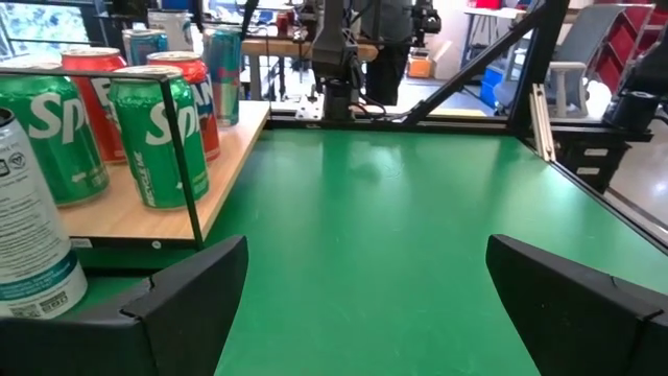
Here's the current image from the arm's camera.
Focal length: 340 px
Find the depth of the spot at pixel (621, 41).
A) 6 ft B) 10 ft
B)
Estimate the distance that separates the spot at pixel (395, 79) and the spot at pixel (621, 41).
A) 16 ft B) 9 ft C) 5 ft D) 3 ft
B)
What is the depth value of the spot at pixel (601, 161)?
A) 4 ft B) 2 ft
B)
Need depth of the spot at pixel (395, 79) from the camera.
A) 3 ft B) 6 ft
B)
